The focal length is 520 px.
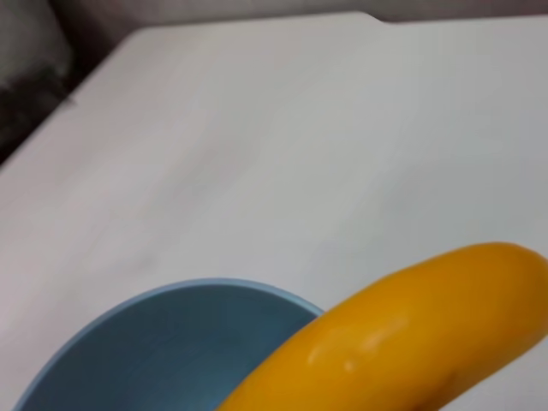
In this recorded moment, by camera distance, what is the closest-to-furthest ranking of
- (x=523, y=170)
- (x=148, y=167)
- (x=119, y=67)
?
1. (x=523, y=170)
2. (x=148, y=167)
3. (x=119, y=67)

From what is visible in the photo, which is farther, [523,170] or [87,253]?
[87,253]

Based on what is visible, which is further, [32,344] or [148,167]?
[148,167]

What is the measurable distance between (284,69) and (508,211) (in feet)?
0.951

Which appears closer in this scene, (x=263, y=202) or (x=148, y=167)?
(x=263, y=202)

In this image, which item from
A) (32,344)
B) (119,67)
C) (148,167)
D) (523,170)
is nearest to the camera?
(523,170)

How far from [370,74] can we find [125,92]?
319mm

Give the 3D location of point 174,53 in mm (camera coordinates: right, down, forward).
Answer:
(-135, -196, 666)

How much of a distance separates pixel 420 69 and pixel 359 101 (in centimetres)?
6.0

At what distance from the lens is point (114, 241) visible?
46.6 centimetres

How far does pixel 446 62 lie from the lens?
0.457m

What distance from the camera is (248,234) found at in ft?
1.363

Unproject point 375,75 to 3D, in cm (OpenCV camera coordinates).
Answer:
(8.9, -12.2, 48.3)

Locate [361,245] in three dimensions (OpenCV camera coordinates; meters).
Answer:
(0.058, 0.027, 0.368)

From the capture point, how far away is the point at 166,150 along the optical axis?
0.532 metres

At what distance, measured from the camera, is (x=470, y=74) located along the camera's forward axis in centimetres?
43.7

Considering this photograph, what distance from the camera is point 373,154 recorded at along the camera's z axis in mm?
419

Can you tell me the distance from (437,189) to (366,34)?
22.9 centimetres

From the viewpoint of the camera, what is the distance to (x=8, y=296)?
47.2cm

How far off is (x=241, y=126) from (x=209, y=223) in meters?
0.118

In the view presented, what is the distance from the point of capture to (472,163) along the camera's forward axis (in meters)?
0.378

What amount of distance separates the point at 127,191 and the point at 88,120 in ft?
0.563

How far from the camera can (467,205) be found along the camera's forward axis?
35.6cm
